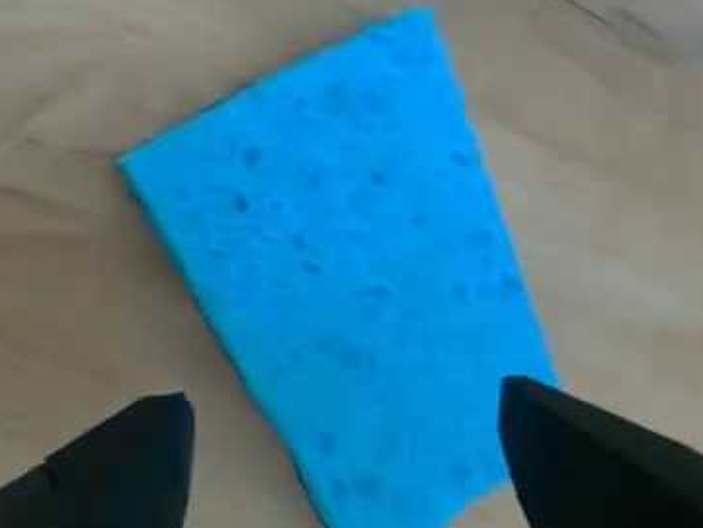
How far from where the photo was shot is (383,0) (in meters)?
0.14

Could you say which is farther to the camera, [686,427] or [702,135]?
[686,427]

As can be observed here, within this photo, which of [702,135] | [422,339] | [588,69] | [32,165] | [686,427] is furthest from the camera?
[686,427]

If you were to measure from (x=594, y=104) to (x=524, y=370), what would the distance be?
0.224 ft

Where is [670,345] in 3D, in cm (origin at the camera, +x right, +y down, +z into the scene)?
(9.3, 2.4, 19.4)

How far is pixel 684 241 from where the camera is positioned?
188 mm

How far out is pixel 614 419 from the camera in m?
0.09

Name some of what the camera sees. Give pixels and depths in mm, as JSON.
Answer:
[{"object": "flat bright-blue rectangular sponge", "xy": [340, 270], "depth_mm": 124}]

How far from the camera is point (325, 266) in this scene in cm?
12.2

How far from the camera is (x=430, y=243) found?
132mm

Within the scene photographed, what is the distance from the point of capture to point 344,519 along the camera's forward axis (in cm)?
13.4

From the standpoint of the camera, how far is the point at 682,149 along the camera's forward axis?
0.18 metres

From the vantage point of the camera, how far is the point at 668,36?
0.17 metres

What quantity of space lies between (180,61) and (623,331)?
0.457 ft

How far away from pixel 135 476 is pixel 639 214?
15.1 centimetres

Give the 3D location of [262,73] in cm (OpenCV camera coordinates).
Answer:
(-1.8, -3.8, 12.7)

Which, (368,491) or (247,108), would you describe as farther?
(368,491)

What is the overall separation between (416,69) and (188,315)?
67 millimetres
